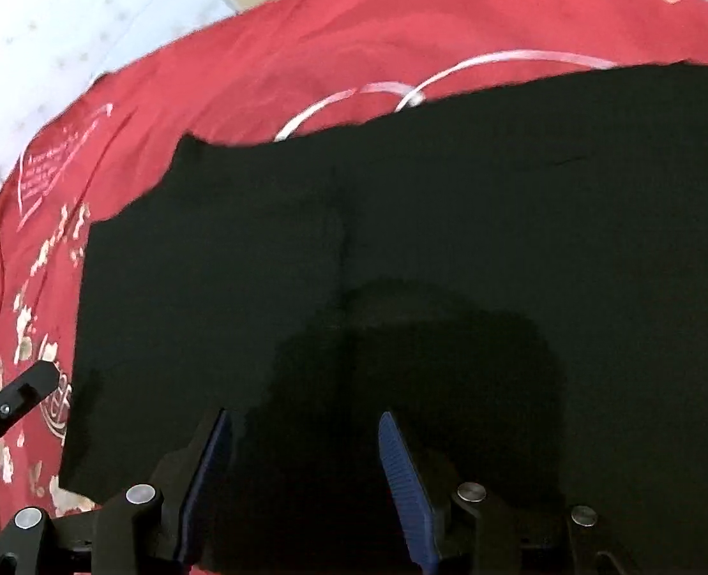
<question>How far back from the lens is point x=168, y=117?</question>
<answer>About 28.1 cm</answer>
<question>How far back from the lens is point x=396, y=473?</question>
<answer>About 9.4 cm</answer>
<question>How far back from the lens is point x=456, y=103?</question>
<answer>About 14.4 cm</answer>
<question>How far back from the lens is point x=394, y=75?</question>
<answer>About 18.3 cm</answer>
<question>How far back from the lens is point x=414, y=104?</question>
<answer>About 16.7 cm</answer>
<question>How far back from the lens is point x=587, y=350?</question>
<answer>About 9.9 cm</answer>
